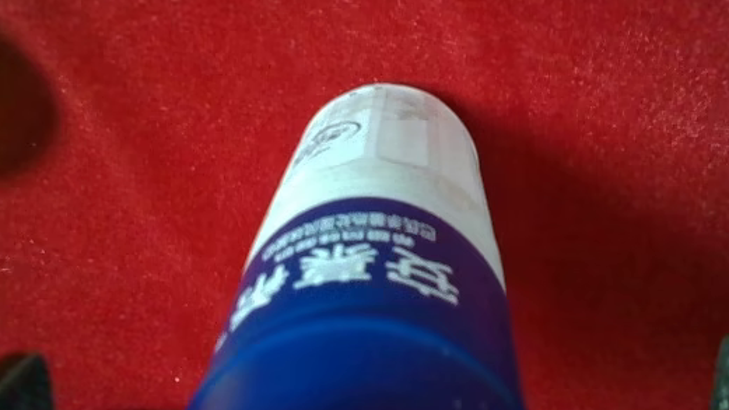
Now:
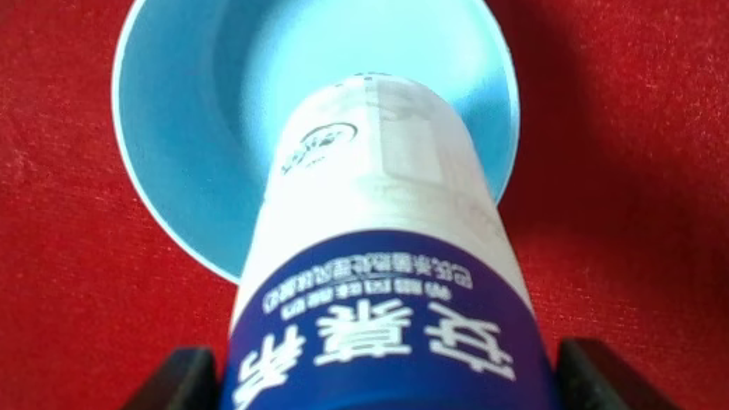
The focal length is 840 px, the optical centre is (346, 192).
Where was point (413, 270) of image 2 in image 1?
moved
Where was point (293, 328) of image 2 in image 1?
moved
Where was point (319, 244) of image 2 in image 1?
moved
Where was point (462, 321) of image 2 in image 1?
moved
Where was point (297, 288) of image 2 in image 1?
moved
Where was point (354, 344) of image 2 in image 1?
moved
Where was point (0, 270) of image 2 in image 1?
out of view
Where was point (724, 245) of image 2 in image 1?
out of view
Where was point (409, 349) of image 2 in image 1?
moved
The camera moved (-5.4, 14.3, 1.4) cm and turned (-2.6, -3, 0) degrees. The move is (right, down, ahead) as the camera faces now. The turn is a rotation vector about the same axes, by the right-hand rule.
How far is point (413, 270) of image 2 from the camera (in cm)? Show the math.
In image 1: it moved, so can't triangulate
Depth: about 10.1 cm
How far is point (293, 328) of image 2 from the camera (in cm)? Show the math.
In image 1: it moved, so can't triangulate
Depth: about 9.6 cm
